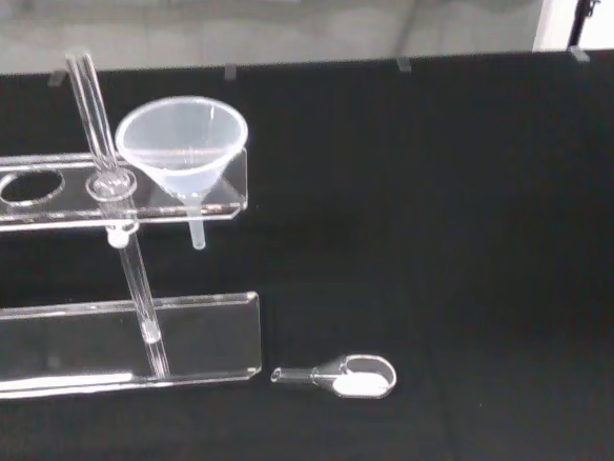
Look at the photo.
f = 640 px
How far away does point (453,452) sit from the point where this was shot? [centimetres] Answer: Approx. 50.7 cm.
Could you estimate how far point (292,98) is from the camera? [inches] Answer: Approx. 36.5 in.
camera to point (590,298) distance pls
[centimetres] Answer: Approx. 63.2 cm.
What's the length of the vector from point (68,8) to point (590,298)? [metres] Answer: Approx. 0.999 m.
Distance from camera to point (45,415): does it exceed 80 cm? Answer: No.
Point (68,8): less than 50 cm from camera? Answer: No.
